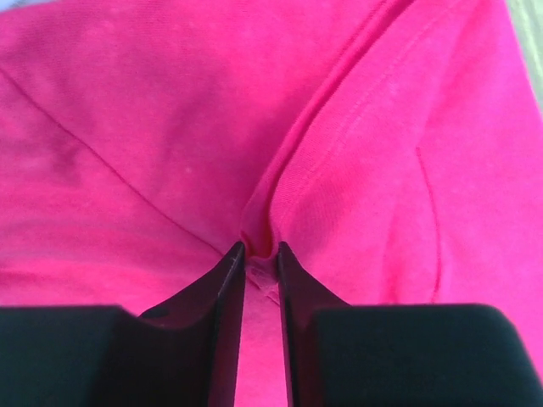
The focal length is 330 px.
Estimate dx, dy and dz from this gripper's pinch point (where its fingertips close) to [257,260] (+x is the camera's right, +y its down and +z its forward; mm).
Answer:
(-1, 5, 0)

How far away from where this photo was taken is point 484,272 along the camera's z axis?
17.5 centimetres

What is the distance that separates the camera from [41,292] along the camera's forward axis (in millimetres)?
143

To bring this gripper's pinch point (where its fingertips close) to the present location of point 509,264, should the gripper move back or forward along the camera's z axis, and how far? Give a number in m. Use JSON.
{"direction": "forward", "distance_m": 0.028}

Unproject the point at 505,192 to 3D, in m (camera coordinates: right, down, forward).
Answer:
(0.113, -0.006, 0.160)

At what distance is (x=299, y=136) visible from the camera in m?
0.13

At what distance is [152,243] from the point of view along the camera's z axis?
14.1 centimetres

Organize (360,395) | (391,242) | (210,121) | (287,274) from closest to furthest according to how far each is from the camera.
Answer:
1. (360,395)
2. (287,274)
3. (210,121)
4. (391,242)

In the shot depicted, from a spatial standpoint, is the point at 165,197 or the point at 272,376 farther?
the point at 272,376

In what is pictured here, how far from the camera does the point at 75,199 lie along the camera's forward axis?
12.8 cm

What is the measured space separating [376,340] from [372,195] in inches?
4.74

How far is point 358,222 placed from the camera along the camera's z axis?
149 millimetres

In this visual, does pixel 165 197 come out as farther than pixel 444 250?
No

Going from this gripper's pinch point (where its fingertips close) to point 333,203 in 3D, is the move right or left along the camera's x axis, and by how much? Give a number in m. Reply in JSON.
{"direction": "right", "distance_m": 0.032}

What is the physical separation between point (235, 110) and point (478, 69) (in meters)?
0.10

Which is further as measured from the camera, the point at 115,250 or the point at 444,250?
the point at 444,250

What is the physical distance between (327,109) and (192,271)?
90 mm

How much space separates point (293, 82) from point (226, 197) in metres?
0.05

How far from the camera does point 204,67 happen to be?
0.12m

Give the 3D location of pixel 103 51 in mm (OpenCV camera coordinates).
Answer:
(-56, -51, 109)

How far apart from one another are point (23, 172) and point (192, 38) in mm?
78

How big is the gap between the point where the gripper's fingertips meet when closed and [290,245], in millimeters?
14

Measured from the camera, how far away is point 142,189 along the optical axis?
131 mm

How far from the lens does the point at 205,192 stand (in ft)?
0.45

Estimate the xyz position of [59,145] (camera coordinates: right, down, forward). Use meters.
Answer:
(-0.078, -0.022, 0.121)

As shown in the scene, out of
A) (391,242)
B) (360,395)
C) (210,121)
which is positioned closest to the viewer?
(360,395)

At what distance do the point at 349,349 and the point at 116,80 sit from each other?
11.7cm
